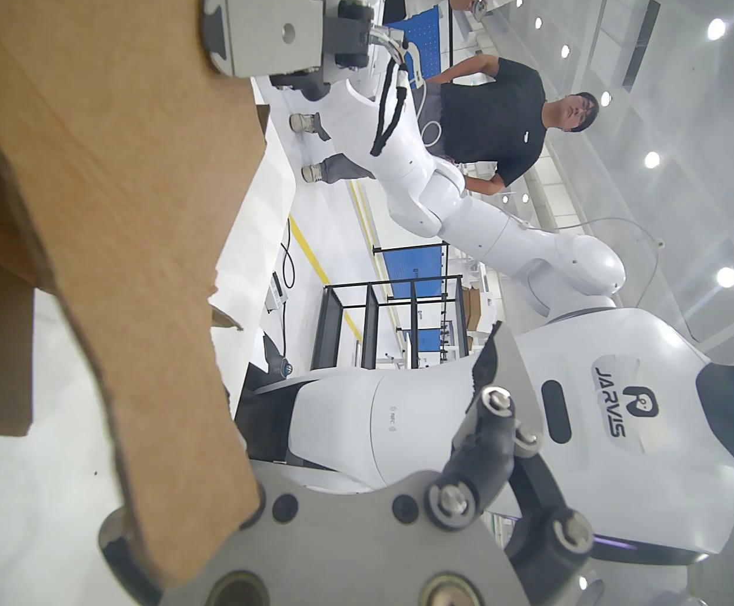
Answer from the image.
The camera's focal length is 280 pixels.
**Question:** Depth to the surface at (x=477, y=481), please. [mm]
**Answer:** It's 65 mm away.

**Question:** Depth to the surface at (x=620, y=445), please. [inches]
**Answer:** The camera is 10.6 in from the surface at (x=620, y=445).

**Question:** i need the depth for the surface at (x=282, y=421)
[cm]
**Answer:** It's about 69.9 cm away.

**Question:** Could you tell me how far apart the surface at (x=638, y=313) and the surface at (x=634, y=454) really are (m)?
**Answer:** About 0.190 m.

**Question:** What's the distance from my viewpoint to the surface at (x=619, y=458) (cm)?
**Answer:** Approximately 26.6 cm.

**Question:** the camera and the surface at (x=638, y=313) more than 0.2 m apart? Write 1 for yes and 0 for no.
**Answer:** 1

